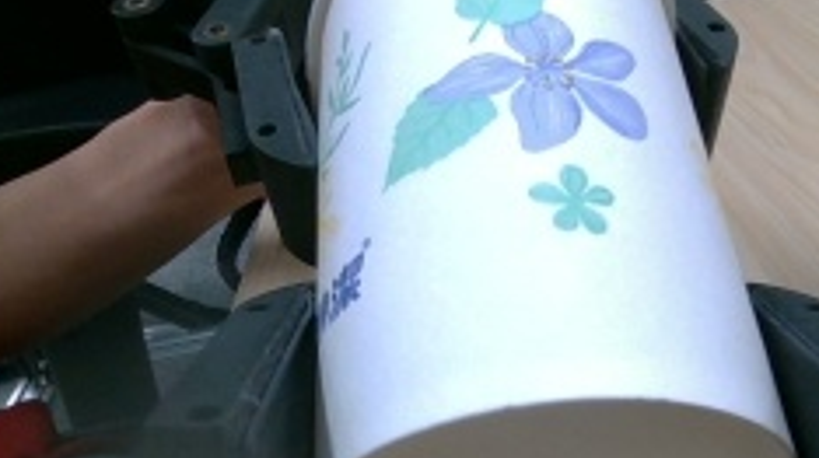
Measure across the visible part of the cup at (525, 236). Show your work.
Actual span ≈ 4.2 cm
Edges: (321, 239), (727, 235)
Apparent span = √((727 - 321)² + (239 - 235)²) = 406 px
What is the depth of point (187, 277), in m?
1.36
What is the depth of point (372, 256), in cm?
7.2
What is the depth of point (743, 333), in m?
0.07
